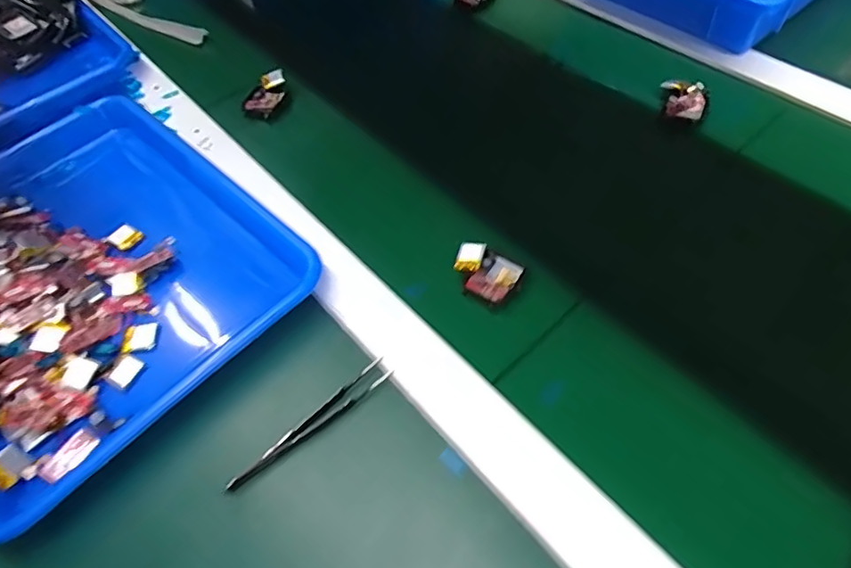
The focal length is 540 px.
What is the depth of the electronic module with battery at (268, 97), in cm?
54.9
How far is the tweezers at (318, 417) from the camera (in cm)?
34.1
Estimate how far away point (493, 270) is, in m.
0.39
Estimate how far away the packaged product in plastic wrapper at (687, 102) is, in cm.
49.8
